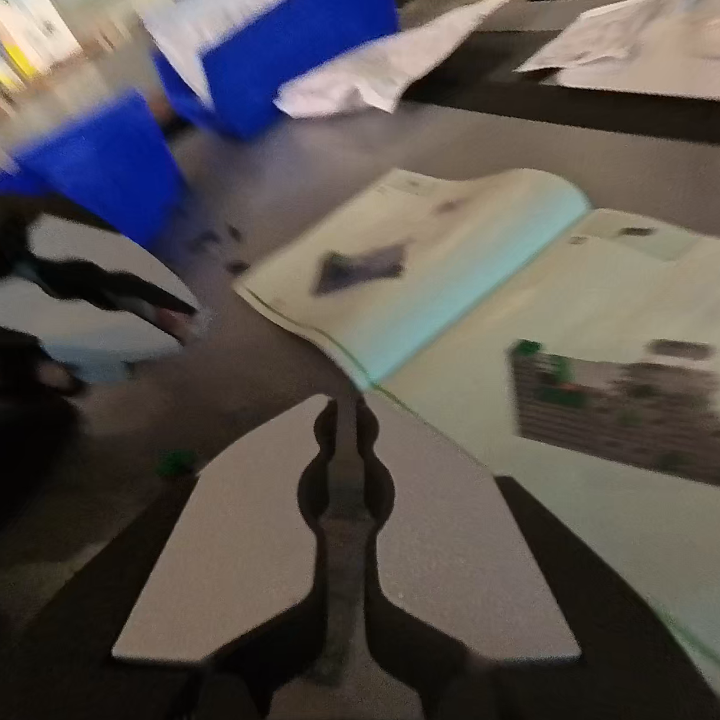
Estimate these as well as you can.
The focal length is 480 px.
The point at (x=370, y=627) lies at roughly seventy-two millimetres from the camera.
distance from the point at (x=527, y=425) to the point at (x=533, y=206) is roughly one hundred forty-eight millimetres
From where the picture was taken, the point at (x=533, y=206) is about two hundred ninety-eight millimetres away.
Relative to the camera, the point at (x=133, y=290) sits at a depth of two hundred thirty millimetres.
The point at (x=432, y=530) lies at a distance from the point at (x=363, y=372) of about one hundred eighty-two millimetres.
